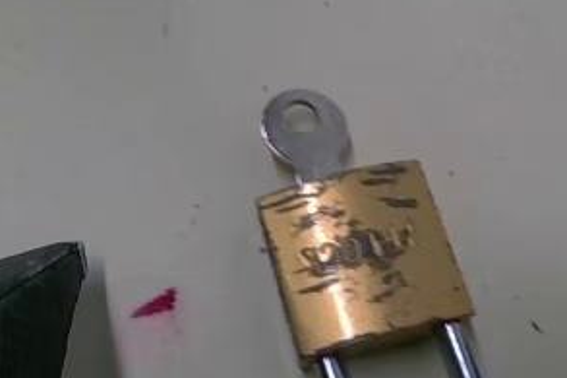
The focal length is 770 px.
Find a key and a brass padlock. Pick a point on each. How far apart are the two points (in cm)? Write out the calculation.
Key: pixel (304, 136), depth ≈ 11.3 cm
Brass padlock: pixel (366, 258), depth ≈ 9.9 cm
Offset in the image plane ≈ 1.8 cm
Depth offset = 11.3 - 9.9 = 1.4 cm
Straight-line distance = √(offset in the image plane² + depth offset²) = √(1.8² + 1.4²) = 2.3 cm
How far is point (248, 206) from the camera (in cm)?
11.1
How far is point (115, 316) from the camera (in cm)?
10.4
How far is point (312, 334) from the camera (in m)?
0.096
